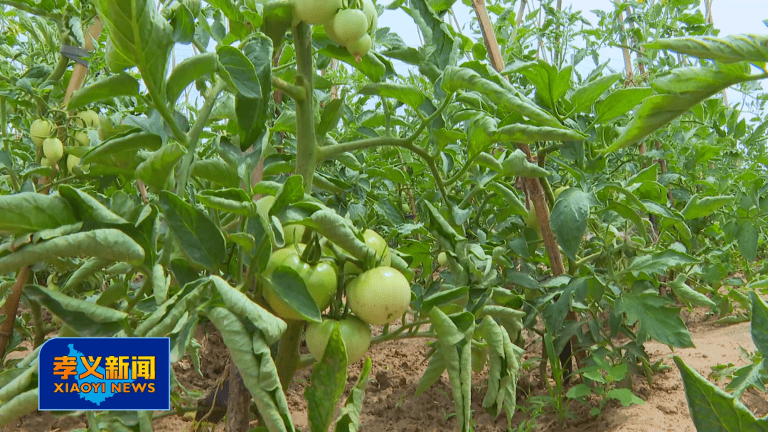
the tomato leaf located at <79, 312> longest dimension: 0.078 m
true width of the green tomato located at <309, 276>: 0.065 m
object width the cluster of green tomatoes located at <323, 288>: 0.119 m
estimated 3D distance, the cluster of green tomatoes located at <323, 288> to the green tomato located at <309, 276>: 0.018 m
